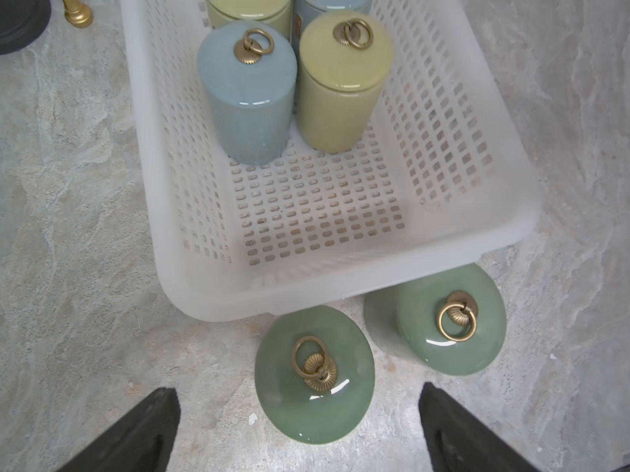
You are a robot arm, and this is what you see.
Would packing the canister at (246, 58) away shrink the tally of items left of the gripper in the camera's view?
yes
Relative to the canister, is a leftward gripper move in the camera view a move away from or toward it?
toward
